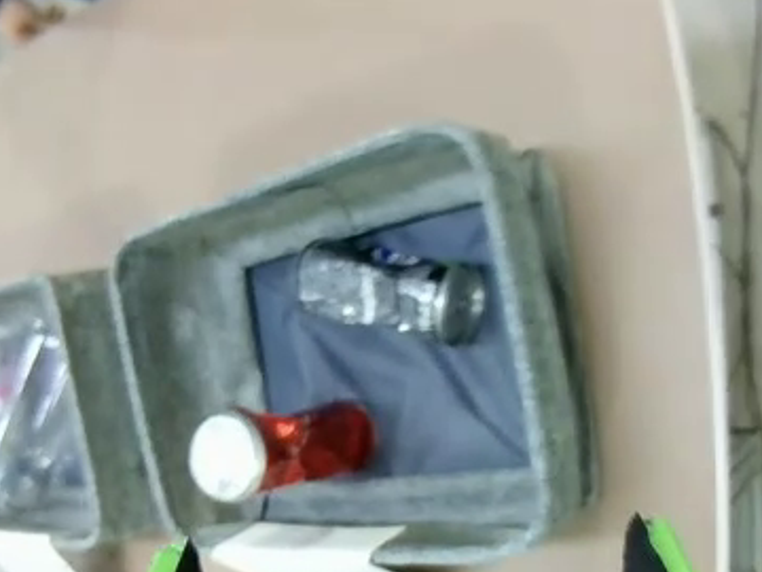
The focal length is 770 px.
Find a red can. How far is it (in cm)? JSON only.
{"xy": [244, 452], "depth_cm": 41.7}
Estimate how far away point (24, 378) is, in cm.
72.7
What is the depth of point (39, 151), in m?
0.74
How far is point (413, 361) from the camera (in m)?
0.50
